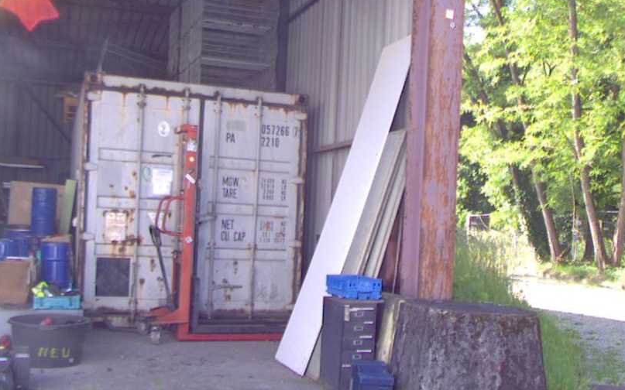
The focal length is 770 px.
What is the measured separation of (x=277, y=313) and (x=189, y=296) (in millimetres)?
1353

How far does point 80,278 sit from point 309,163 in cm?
306

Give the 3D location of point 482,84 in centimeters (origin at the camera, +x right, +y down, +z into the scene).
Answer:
(593, -369, 2691)

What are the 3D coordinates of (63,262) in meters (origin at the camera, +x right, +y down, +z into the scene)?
(-2.71, 0.72, 8.43)

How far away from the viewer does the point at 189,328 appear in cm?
764

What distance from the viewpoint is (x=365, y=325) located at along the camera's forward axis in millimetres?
5673

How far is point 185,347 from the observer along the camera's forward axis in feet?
23.6

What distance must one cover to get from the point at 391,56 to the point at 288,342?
2674 mm

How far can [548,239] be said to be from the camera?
26396 mm

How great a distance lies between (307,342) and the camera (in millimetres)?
6434

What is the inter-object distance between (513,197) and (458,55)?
23.5 metres

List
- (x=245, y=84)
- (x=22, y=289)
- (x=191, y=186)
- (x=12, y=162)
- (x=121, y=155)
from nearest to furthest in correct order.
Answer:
(x=22, y=289), (x=191, y=186), (x=121, y=155), (x=245, y=84), (x=12, y=162)

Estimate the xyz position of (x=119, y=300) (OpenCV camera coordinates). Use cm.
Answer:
(-203, 108, 809)

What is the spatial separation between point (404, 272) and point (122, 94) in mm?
3687

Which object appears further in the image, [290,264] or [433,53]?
[290,264]

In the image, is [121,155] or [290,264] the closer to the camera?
[121,155]

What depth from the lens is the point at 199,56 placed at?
373 inches

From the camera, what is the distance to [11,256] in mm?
8261

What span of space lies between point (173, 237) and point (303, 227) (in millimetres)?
2157

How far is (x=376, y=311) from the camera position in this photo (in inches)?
237

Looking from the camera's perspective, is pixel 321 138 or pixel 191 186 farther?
pixel 321 138

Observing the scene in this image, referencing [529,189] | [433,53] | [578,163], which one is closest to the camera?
[433,53]

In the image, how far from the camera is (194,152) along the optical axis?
785 cm
